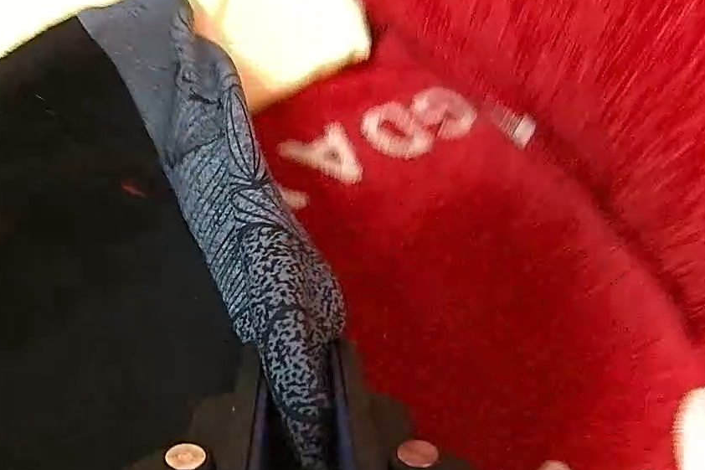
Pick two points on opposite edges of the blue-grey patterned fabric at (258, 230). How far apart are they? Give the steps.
Actual size: about 2.7 cm
Opposite edges: (206, 257), (291, 214)
Size in pixels = sqrt((291 - 206)^2 + (257 - 214)^2) = 95 px
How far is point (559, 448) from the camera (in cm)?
14.6
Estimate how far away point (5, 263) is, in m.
0.14
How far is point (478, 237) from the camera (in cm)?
18.4
